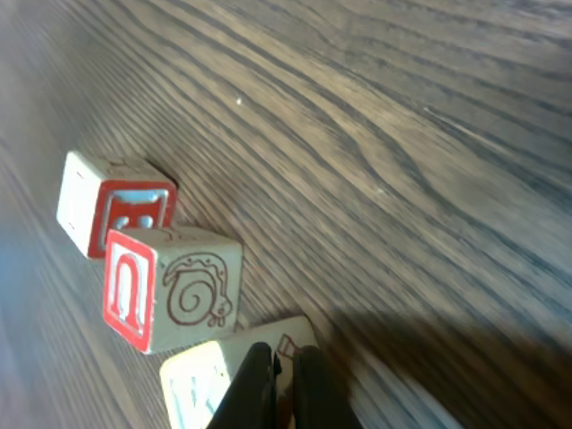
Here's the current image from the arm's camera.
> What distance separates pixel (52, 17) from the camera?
Around 26.3 centimeters
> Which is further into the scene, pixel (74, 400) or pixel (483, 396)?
Pixel (74, 400)
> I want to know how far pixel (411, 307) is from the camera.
Around 9.9 centimeters
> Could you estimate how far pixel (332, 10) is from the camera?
Around 11.4 centimeters
